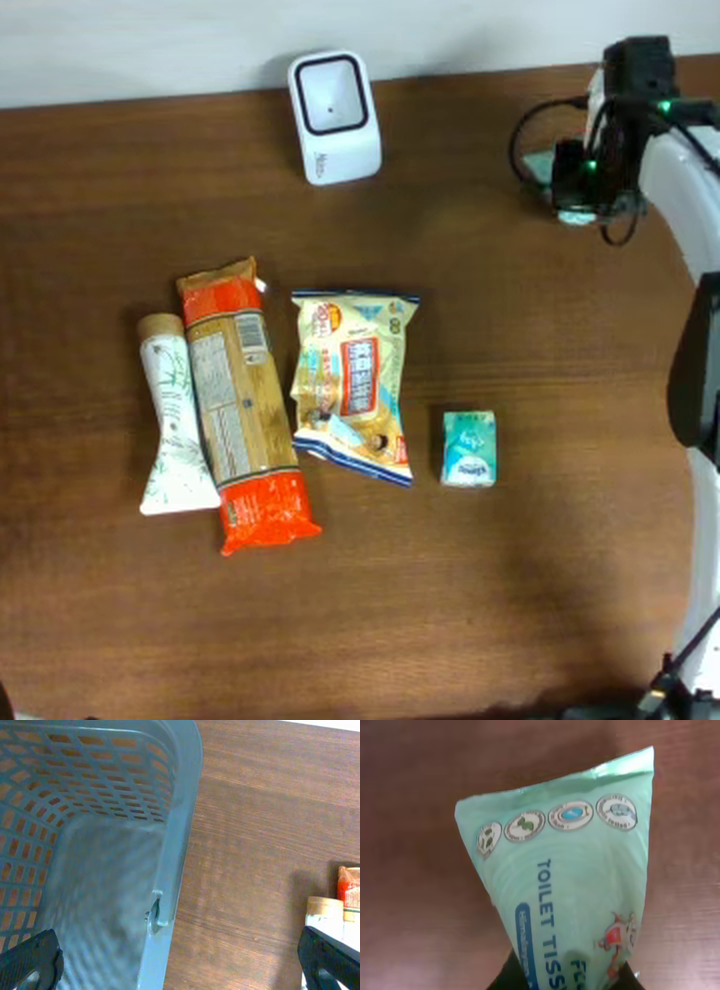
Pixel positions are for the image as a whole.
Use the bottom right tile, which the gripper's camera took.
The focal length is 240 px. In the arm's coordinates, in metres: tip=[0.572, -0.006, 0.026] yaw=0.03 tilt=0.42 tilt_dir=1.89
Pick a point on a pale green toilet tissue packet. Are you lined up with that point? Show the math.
Pale green toilet tissue packet: pixel (568, 862)
Spot straight below the gripper: (572, 921)
Error right in the image ≈ 0.004 m
Error up in the image ≈ 0.033 m
Image right, in the arm's axes = (cos(yaw), sin(yaw)) = (cos(0.03), sin(0.03)) = (1.000, 0.030)
Image up, in the arm's axes = (-sin(yaw), cos(yaw)) = (-0.030, 1.000)
Move = error right * image right + error up * image up = 0.004 * (1.000, 0.030) + 0.033 * (-0.030, 1.000) = (0.003, 0.033) m
New position = tip + move = (0.572, -0.006) + (0.003, 0.033) = (0.575, 0.027) m
Distance to move = sqrt(0.003^2 + 0.033^2) = 0.033 m
Lined up (within 0.02 m)? 0.033 >= 0.02, so no
